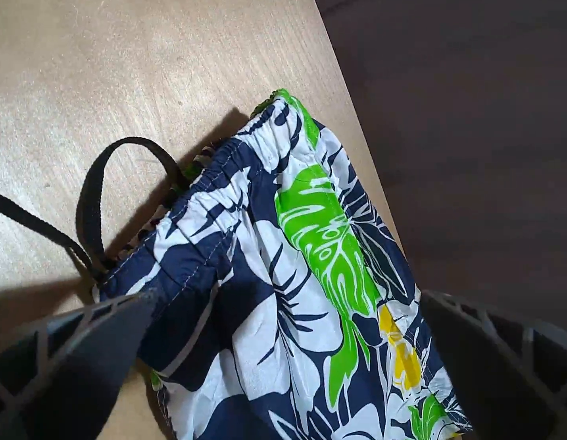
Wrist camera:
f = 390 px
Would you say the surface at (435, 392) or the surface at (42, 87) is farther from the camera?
The surface at (435, 392).
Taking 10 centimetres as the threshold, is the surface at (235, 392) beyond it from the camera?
Yes.
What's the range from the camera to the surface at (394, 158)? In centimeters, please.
97.1 centimetres.
